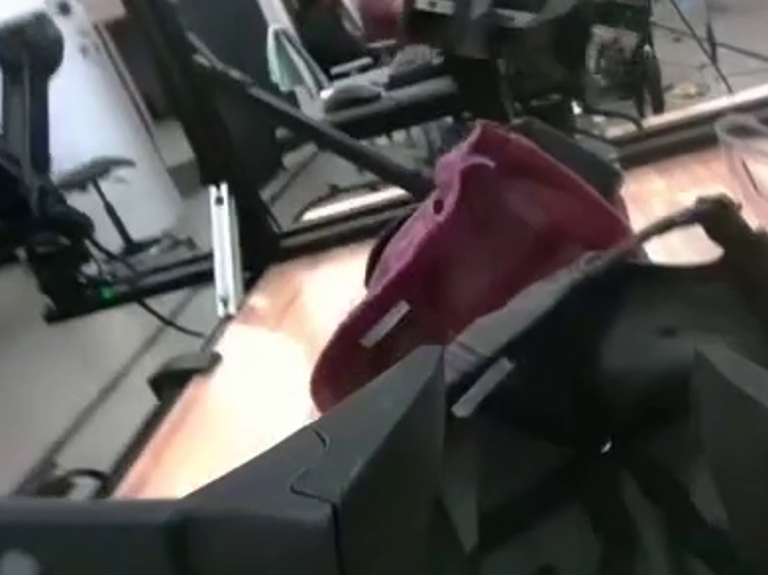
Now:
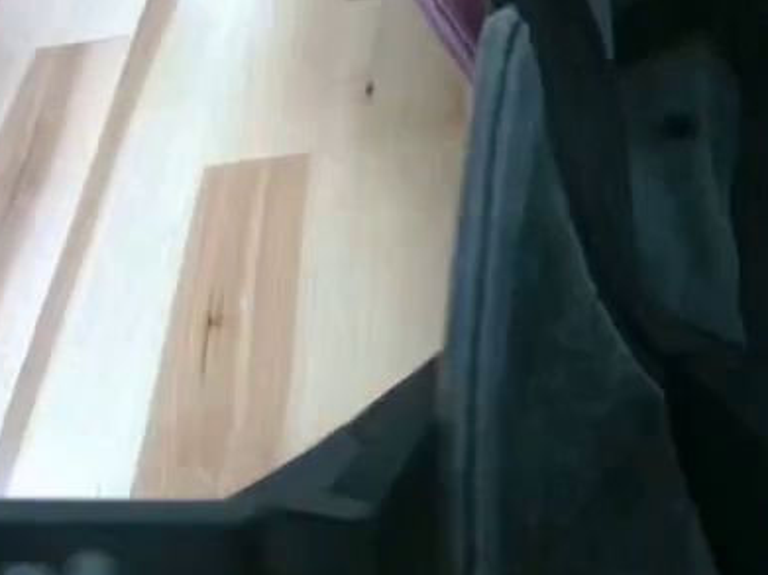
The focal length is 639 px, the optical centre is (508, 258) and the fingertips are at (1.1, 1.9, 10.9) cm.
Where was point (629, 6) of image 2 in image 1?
[506, 502]
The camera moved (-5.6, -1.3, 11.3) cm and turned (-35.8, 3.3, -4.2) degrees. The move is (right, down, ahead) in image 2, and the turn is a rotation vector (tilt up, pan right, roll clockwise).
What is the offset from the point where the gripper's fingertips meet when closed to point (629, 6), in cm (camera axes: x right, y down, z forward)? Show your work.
In image 1: (506, 502)
Lens distortion: small
With the camera's turn undone = (506, 502) rotated by (35.8, -3.3, 4.2) degrees = (466, 86)
Shift in x = 466 − 629 = -163 px
Pixels from centre = 466 − 508 = -42 px
Depth = (focal length × move right − pixels from centre × move ahead) ÷ shift = (639 × (-5.6) − (-42) × 11.3) ÷ (-163) = (-3578.4 − (-474.6)) ÷ (-163) = -3103.8 ÷ (-163) = 19.0 cm
Right of the camera = (x − centre x) × depth ÷ focal length = (629 − 508) × 19.0 ÷ 639 = 3.6 cm
Down from the camera = (y − centre y) × depth ÷ focal length = (6 − 258) × 19.0 ÷ 639 = -7.5 cm
From the fingertips = (right, down, depth) − fingertips = (3.6, -7.5, 19.0) − (1.1, 1.9, 10.9) = (2.5, -9.4, 8.1) cm
If I closed now, would that point be between the fingertips? no
